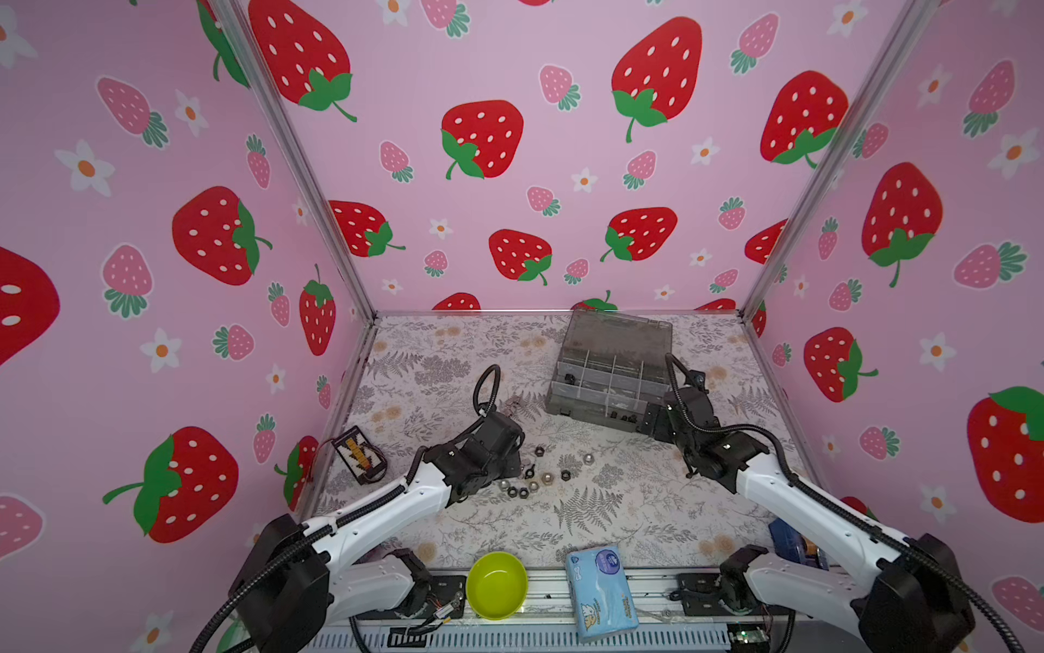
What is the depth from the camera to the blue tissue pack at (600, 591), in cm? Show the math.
Edges: (571, 598), (628, 584)
Physical size ~ 10.6 cm
Apparent size = sqrt((628 - 571)**2 + (598 - 584)**2) = 59 px
Focal length ~ 400 px
Depth = focal length * physical size / apparent size = 400 * 10.6 / 59 = 71.9 cm
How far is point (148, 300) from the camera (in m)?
0.561
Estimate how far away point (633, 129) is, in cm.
86.2
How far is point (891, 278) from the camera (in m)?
0.760
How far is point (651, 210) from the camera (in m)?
1.010
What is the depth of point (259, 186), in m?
0.791
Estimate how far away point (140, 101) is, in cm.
55.2
